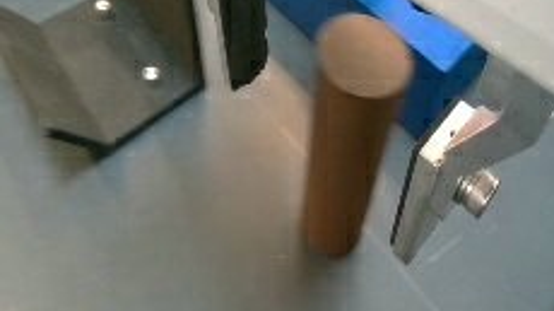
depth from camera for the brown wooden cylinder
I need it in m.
0.153 m

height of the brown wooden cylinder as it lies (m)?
0.100 m

